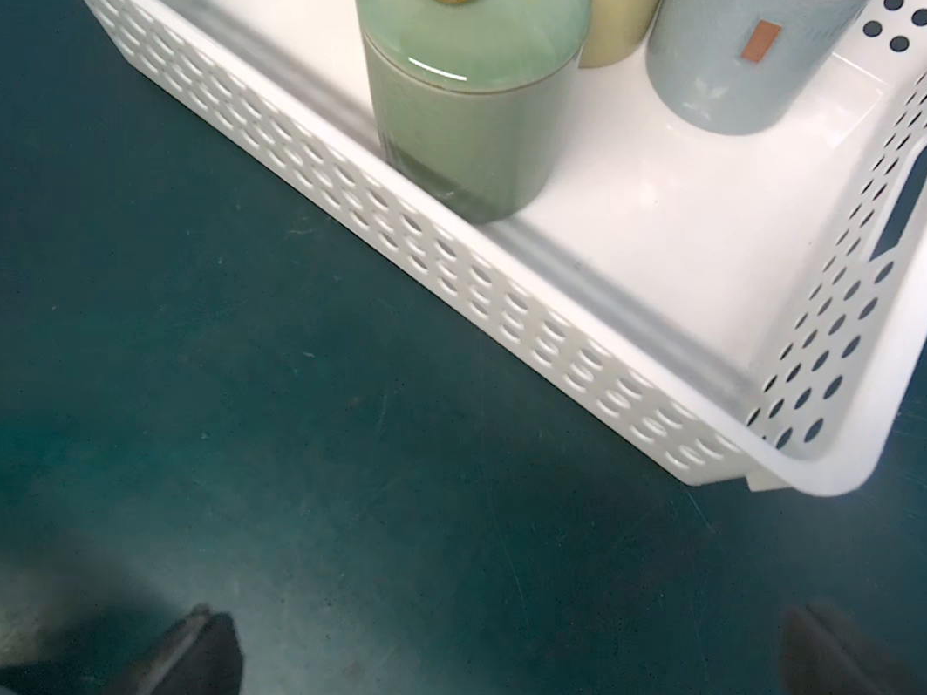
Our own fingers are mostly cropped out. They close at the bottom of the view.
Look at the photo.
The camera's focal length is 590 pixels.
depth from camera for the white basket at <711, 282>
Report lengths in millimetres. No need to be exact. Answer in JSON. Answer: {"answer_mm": 273}
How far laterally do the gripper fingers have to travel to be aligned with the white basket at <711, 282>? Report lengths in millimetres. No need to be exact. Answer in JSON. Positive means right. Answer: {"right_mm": 97}
